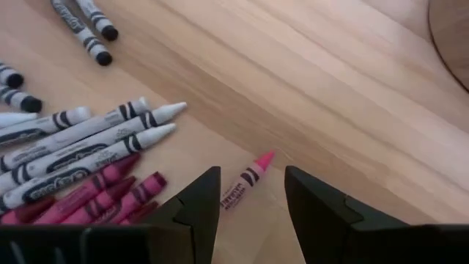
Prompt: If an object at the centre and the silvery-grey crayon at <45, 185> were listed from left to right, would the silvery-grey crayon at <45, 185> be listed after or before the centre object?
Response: before

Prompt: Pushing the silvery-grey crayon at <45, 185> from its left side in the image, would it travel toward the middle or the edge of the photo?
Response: the middle

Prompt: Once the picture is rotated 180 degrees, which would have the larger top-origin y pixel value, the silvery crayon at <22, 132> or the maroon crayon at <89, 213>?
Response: the silvery crayon

